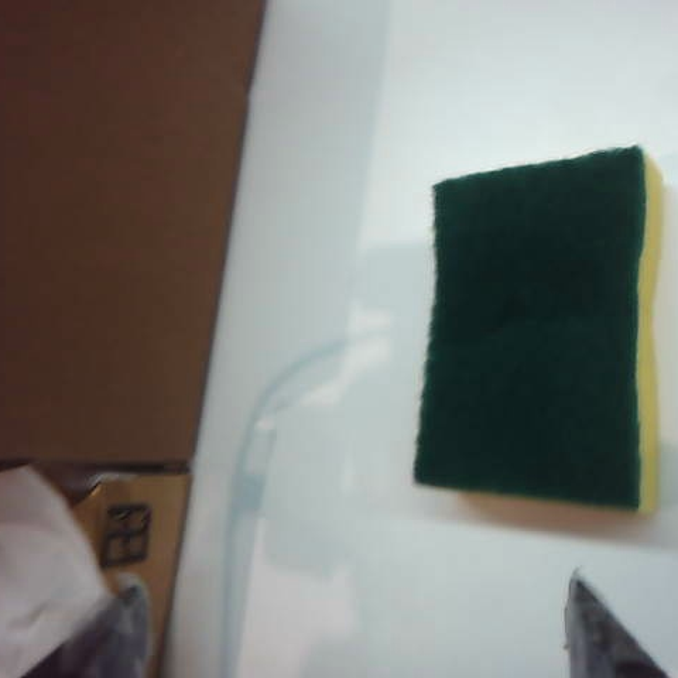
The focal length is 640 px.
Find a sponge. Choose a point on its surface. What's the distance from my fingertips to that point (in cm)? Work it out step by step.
Where the fingertips would meet: at (360, 587), depth ≈ 9.6 cm
Sponge: at (541, 346), depth ≈ 19.2 cm
Ahead = object depth − fingertip depth = 19.2 − 9.6 = 9.6 cm
Right of the fingertips ≈ 4.5 cm
Down from the fingertips ≈ -3.4 cm
Total distance = √(ahead² + right² + down²) = √(9.6² + 4.5² + (-3.4)²) = 11.1 cm
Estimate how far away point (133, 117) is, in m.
0.264
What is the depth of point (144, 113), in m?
0.269
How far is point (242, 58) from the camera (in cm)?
31.3
